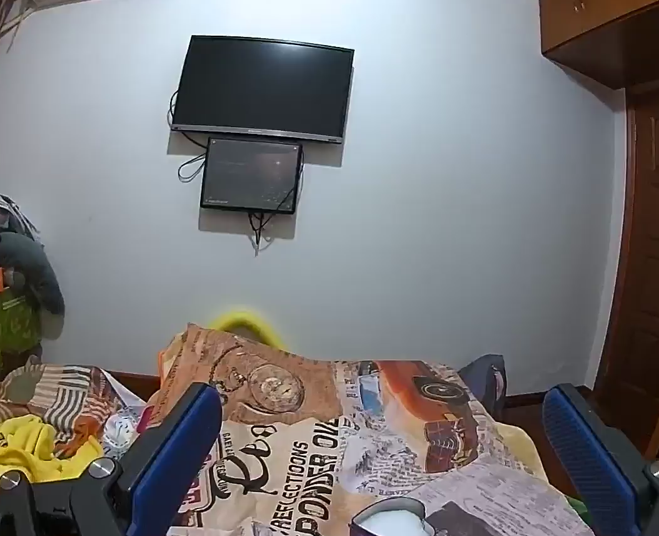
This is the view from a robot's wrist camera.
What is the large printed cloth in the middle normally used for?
It is used to cover a bed.
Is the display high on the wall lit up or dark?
Dark
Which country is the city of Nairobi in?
Kenya
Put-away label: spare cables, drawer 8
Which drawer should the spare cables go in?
Drawer 8
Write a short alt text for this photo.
A bedroom with a wall-mounted TV above a bed covered in a printed spread, with gripper fingers in the foreground.
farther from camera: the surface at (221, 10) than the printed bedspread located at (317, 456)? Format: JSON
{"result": true}
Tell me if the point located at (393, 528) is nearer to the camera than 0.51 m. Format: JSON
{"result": true}
